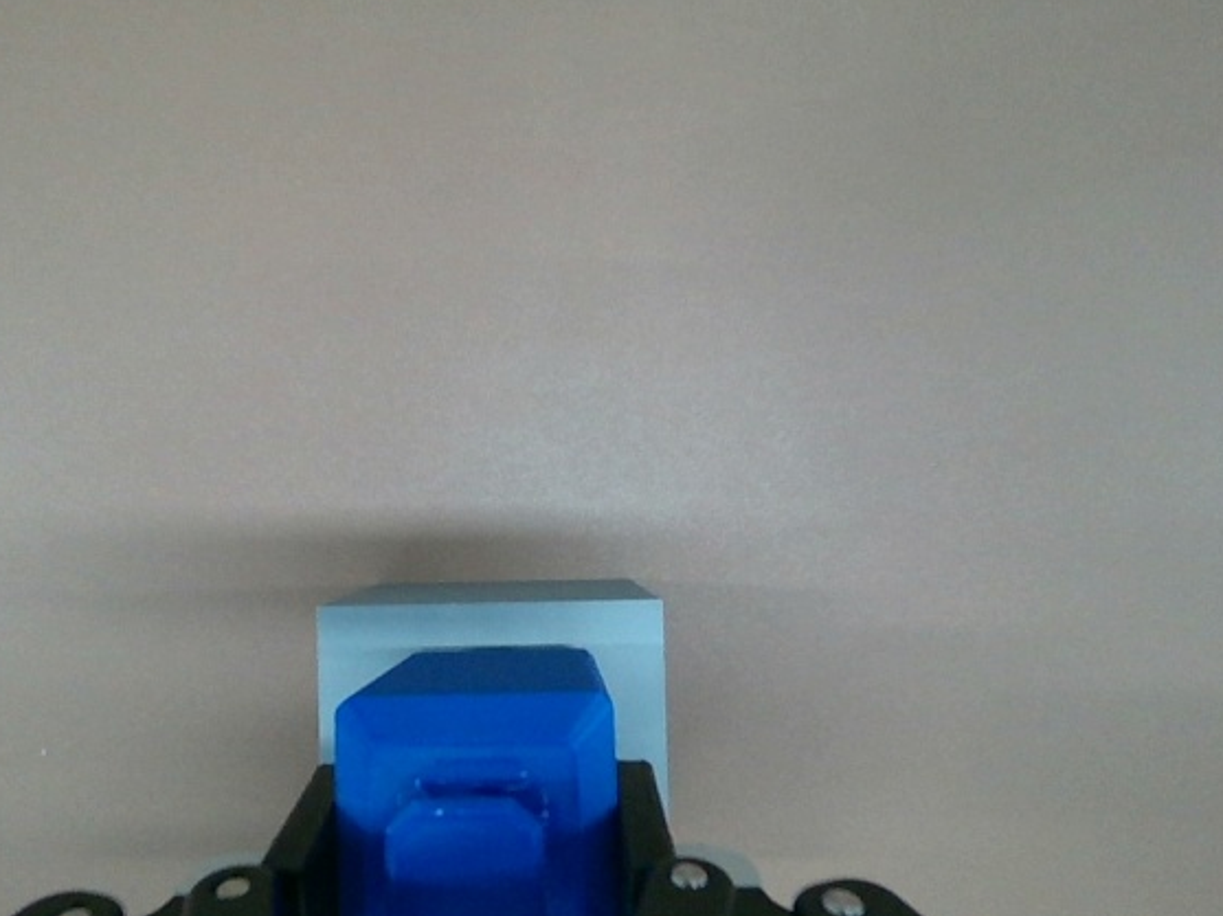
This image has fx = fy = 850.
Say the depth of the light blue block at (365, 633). That's 19.9 cm.
